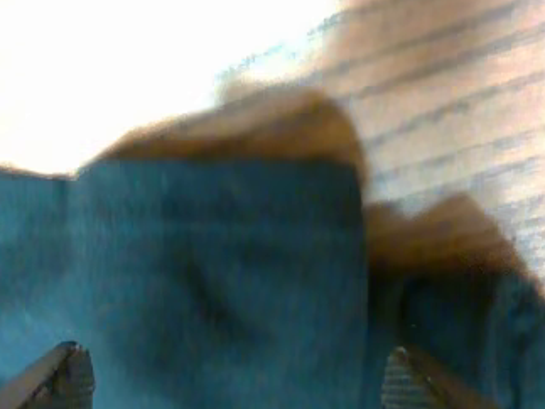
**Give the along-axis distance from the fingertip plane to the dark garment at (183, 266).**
47 millimeters

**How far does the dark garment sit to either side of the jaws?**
left by 14 millimeters

